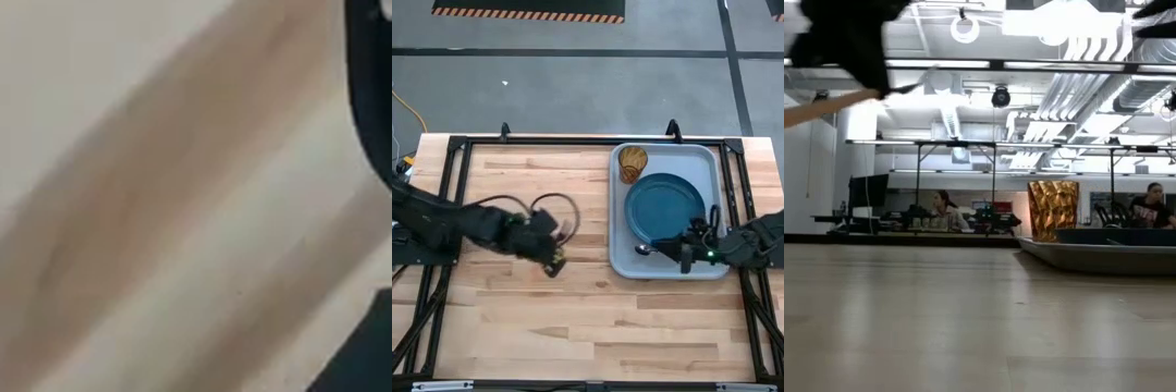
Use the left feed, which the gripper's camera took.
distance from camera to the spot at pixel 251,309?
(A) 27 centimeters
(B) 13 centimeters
A
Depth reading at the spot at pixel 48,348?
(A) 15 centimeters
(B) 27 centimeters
B
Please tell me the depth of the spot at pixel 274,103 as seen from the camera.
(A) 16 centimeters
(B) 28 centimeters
B
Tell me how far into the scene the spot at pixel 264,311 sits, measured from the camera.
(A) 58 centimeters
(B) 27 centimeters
B
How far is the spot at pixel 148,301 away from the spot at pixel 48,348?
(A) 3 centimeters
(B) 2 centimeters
A
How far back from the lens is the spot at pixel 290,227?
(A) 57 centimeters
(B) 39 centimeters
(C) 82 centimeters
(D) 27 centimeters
D
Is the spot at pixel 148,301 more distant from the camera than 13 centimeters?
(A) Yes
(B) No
A
